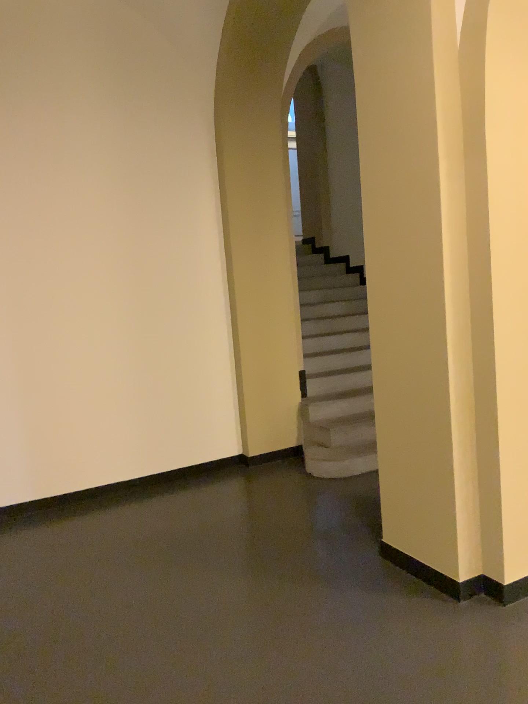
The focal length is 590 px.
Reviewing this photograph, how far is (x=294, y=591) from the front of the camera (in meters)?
2.81

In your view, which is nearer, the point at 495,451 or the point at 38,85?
the point at 495,451

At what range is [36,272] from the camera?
13.6 ft

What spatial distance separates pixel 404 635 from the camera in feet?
7.89

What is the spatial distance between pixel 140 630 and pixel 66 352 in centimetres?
228

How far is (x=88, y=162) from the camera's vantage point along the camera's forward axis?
4.30m

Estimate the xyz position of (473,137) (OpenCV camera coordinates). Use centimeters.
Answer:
(88, -87, 246)

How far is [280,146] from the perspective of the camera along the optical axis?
4.86 metres

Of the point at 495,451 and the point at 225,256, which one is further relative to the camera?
the point at 225,256

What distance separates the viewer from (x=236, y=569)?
3.07 m

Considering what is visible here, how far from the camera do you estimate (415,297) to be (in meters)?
2.69

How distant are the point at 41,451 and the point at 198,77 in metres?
3.10

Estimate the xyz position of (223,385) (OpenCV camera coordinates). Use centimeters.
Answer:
(-33, 34, 489)

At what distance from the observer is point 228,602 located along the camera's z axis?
275 centimetres

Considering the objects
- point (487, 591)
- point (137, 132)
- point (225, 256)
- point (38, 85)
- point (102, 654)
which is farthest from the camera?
point (225, 256)

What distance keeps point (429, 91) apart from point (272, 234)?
8.25ft

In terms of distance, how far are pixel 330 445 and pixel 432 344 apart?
217 cm

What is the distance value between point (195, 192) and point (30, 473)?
2.48 m

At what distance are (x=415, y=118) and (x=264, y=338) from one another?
8.69 feet

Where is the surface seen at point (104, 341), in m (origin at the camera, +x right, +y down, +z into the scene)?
(-1.20, -0.02, 4.43)

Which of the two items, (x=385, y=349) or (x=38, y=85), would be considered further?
(x=38, y=85)

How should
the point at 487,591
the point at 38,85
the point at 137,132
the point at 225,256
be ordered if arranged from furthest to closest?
the point at 225,256
the point at 137,132
the point at 38,85
the point at 487,591

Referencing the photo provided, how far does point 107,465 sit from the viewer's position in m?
4.47
